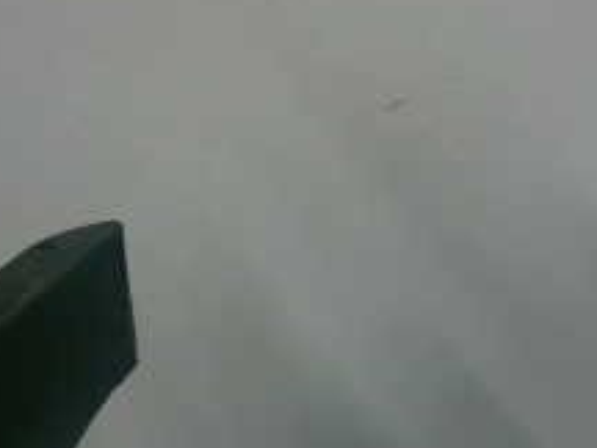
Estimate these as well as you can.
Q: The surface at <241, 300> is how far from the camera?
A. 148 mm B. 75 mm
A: A. 148 mm
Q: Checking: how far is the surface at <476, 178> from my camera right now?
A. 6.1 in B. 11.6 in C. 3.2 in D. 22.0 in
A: A. 6.1 in
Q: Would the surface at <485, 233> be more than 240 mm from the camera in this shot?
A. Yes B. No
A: B. No
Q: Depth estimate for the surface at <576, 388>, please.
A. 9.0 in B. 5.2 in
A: B. 5.2 in
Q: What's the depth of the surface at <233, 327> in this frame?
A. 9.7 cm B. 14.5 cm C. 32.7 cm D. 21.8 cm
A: B. 14.5 cm
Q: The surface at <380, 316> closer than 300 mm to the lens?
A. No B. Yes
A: B. Yes
